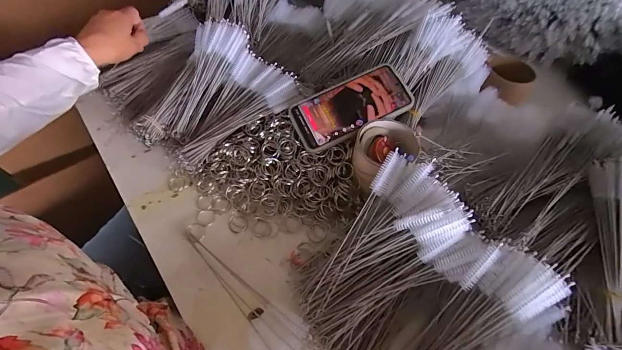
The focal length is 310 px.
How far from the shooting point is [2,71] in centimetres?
35.5

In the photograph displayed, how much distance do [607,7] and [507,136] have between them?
31.9 centimetres

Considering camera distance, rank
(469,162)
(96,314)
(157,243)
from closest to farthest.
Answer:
(96,314) < (157,243) < (469,162)

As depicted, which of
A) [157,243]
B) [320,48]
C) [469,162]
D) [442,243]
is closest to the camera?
[442,243]

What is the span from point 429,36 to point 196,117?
36.0 centimetres

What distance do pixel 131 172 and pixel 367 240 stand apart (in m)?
0.34

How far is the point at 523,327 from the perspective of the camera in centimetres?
28.7

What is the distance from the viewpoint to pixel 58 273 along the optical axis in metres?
0.22

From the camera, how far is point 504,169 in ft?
1.36

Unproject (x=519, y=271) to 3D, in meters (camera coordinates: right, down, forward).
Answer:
(0.197, 0.091, 0.289)

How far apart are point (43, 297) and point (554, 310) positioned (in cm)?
41.4

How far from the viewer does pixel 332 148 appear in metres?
0.43

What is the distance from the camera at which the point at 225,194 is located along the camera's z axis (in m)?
0.42

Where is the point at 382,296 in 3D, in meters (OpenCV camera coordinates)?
(0.076, 0.128, 0.323)

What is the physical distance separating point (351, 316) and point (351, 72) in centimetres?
34.5

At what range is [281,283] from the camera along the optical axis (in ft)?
1.15

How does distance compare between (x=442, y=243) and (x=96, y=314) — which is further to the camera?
(x=442, y=243)

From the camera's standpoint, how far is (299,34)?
59.4cm

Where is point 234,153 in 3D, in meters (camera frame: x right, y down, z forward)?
(-0.107, -0.030, 0.428)

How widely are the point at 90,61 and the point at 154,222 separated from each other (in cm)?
23.4

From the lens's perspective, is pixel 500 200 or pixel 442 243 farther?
pixel 500 200

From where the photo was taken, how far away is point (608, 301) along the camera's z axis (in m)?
0.32

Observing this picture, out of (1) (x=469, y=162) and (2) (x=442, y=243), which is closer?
(2) (x=442, y=243)
